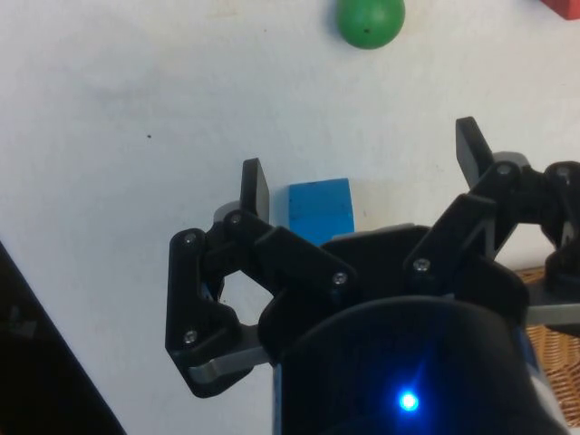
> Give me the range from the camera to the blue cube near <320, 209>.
It's roughly 42.5cm from the lens.
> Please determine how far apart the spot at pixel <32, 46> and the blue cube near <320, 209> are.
~23.8cm
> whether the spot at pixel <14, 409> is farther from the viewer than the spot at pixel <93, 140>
Yep
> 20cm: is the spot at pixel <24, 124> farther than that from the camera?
Yep
